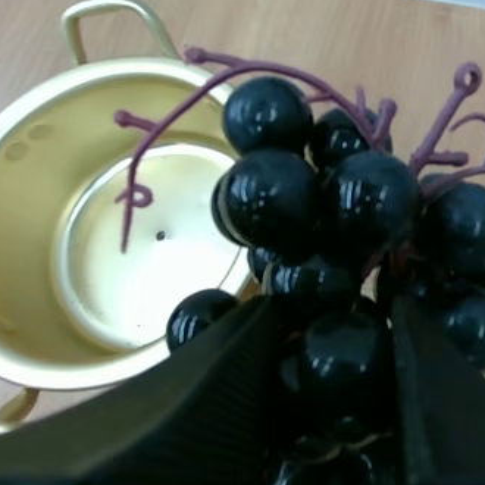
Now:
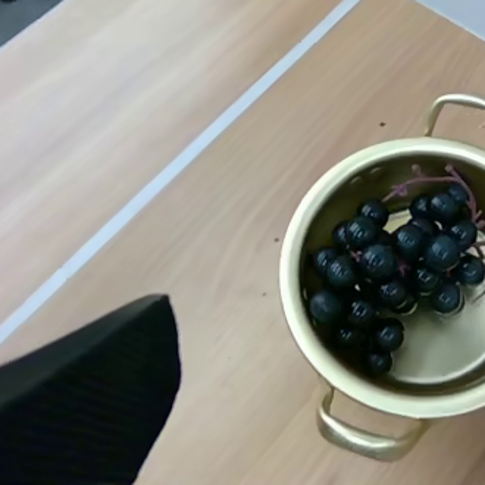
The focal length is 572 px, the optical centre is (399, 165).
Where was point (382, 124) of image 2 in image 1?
hidden
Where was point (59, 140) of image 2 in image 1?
out of view
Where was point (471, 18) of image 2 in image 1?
out of view
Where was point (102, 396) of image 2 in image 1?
on the gripper
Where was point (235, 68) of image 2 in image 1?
out of view
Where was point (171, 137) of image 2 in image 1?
out of view
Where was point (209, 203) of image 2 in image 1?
out of view
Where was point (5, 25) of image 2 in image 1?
out of view
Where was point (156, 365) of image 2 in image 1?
on the gripper
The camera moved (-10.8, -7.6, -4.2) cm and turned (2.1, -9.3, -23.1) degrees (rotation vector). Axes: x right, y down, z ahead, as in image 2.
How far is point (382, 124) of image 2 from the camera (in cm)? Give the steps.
Match in image 1: hidden, so can't triangulate
Depth by eye ~ 45.7 cm
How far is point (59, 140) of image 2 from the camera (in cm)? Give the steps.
Match in image 1: out of view, so can't triangulate
Depth by eye ~ 46.5 cm
